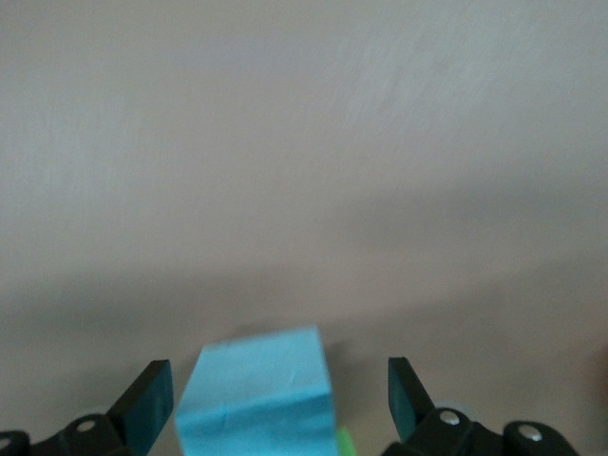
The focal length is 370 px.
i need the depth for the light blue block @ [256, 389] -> 13.7 centimeters.
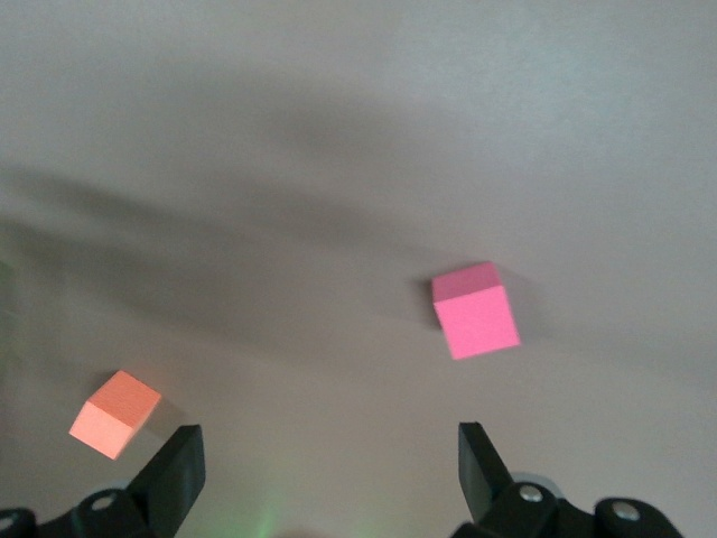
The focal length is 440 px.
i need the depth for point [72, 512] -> 9.9 centimeters.
